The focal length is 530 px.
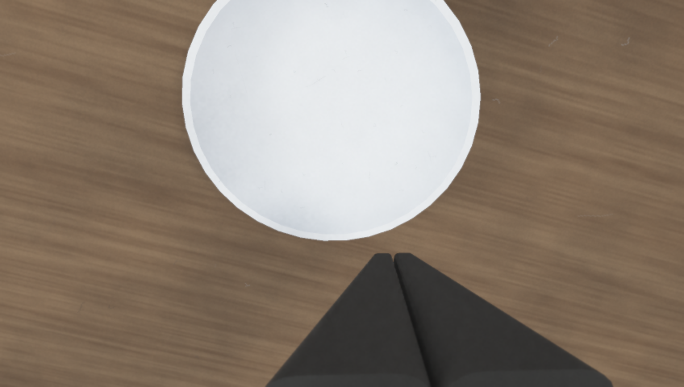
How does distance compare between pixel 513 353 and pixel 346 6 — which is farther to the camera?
pixel 346 6

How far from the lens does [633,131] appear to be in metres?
0.232

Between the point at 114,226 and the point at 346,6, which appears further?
the point at 114,226

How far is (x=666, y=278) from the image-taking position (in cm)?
26.4

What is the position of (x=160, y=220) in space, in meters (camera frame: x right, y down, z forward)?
(-0.086, 0.013, 0.253)

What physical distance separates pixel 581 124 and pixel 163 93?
0.591ft

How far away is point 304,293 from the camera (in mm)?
270

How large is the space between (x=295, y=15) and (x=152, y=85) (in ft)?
0.226

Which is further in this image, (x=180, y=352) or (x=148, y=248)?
(x=180, y=352)

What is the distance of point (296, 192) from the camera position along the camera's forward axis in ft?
0.758

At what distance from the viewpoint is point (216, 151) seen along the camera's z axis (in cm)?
21.4

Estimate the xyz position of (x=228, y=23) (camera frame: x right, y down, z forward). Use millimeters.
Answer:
(-41, -62, 195)

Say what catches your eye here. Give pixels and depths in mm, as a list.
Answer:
- bowl [331, 110]: 225 mm

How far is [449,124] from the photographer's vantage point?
0.212 m

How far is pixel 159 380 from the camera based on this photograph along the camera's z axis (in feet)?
0.969

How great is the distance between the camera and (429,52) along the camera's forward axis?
206 millimetres

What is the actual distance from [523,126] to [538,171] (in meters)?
0.023
